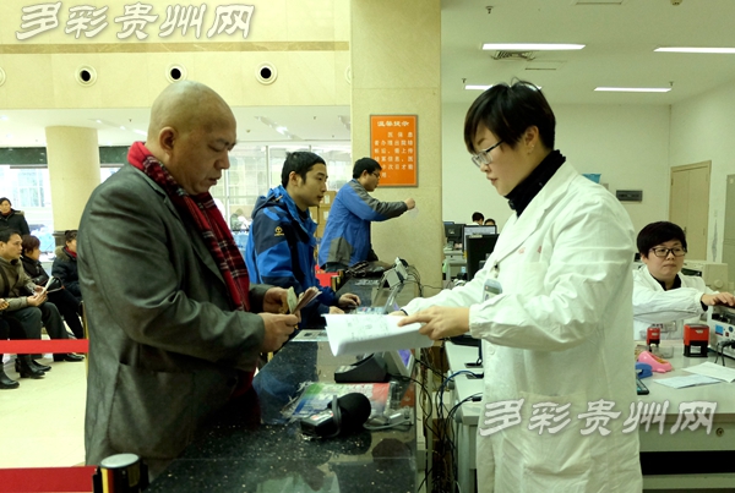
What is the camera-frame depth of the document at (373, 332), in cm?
108.0
